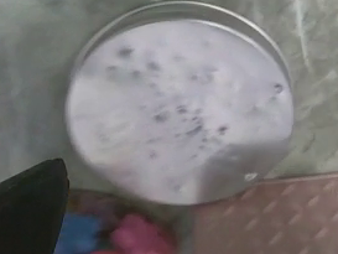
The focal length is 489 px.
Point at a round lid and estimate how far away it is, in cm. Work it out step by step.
Position in the image: (181, 116)
Endpoints: (66, 103), (292, 103)
Size in the image = 292 - 66 = 226 px
Real size ≈ 8.2 cm
Depth = focal length * real size / size in the image = 489 * 8.2 / 226 = 17.7 cm
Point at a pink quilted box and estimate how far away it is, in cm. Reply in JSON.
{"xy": [308, 221], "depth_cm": 19.2}
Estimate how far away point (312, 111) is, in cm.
19.5
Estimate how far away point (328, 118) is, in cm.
19.7
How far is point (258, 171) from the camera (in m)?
0.196
